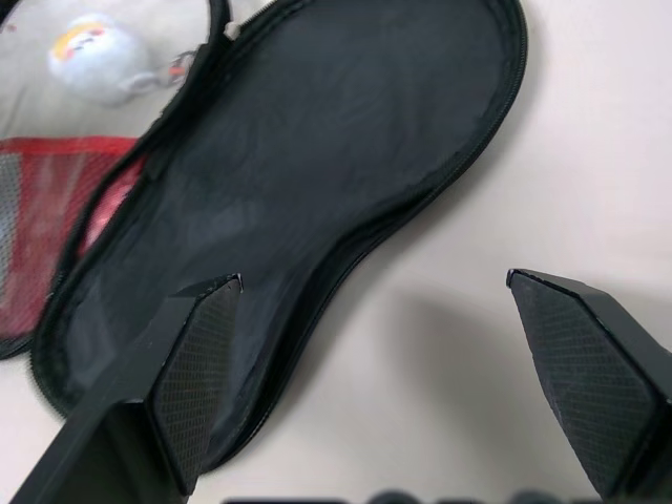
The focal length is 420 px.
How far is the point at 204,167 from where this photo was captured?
0.656ft

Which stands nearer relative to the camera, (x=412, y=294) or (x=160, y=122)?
(x=412, y=294)

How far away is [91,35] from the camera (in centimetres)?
25.9

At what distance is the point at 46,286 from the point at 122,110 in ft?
0.381

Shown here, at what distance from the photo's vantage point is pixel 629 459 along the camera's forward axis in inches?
2.52

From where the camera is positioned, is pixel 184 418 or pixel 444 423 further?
pixel 444 423

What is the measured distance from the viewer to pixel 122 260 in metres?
0.200

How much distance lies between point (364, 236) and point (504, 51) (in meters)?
0.089

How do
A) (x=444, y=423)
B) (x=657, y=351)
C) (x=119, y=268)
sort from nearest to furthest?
(x=657, y=351), (x=444, y=423), (x=119, y=268)

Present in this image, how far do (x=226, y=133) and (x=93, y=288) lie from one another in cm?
9.9

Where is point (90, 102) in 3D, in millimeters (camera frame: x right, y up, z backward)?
(-157, 98, -268)

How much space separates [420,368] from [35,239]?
0.704ft

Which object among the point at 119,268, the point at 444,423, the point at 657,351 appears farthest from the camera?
the point at 119,268

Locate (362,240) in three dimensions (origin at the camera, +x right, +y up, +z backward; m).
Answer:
(0.012, 0.004, -0.152)

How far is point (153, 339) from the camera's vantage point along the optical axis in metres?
0.069

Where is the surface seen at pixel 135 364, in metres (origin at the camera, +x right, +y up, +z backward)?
(-0.030, -0.018, -0.064)

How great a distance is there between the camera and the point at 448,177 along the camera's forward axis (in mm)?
146

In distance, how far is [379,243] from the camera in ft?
0.499

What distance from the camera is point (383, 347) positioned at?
0.143m

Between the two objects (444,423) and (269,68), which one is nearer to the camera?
(444,423)

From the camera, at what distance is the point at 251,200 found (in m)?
0.181

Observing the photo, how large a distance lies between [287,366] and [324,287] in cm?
3.1
